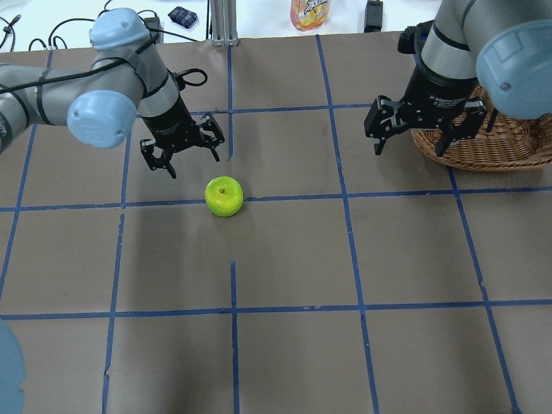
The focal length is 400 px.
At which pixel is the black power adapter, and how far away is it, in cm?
(374, 10), 117.4 cm
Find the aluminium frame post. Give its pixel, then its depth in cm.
(223, 21), 99.5 cm
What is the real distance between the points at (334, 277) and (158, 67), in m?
0.514
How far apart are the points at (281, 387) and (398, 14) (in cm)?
109.8
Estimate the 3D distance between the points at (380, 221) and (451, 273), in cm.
16.6
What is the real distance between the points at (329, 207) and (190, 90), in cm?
46.0
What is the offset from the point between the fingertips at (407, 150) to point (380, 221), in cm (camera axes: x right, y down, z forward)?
4.4, 11.8, 21.8
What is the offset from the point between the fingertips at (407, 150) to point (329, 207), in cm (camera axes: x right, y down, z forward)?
-5.8, 9.0, 23.8
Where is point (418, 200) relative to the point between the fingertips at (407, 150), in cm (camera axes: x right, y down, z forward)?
13.2, 7.4, 23.4
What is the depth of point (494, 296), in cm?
77.1
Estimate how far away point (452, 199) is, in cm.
86.1
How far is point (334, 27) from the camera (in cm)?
117.6
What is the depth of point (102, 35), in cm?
52.5
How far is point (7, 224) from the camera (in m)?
0.889
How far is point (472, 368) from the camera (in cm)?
72.2
